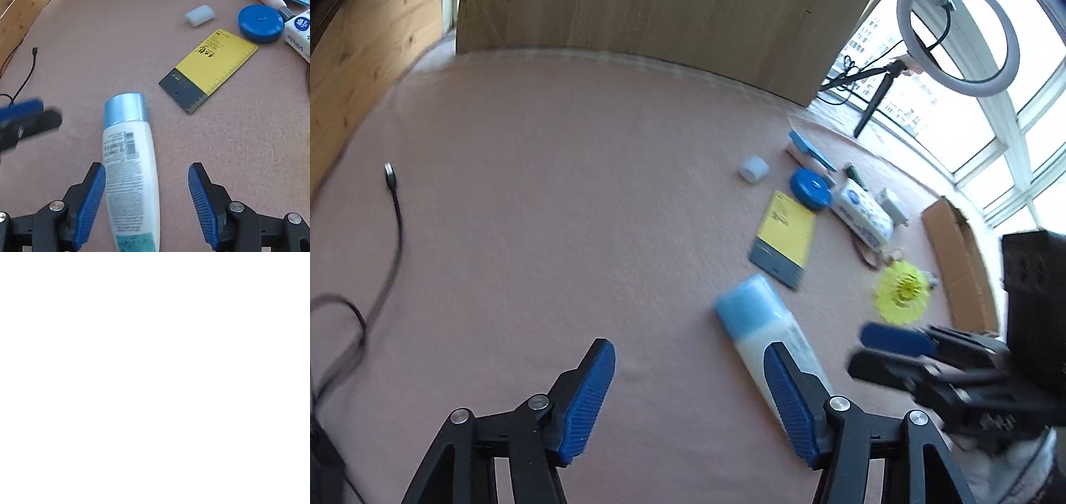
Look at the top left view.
Operator: I want to know how far the yellow ruler at x=210, y=71 is from the camera.
Robot: 19.2 centimetres
Operator: How far apart, point to point, are the yellow ruler at x=210, y=71 and the spot at x=263, y=209?
Robot: 13.7 centimetres
Operator: camera to the pink worktop at x=112, y=18 distance pls
Robot: 29.7 centimetres
Operator: What's the range from the camera to the white lotion bottle at x=131, y=183?
Robot: 16.3 centimetres
Operator: Next, the distance between the pink worktop at x=112, y=18 and the spot at x=67, y=26.
Robot: 12.3 centimetres
Operator: What's the range from the camera to the spot at x=67, y=26?
Robot: 35.2 centimetres
Operator: what is distance of the spot at x=144, y=100 to the camera
Robot: 20.0 centimetres
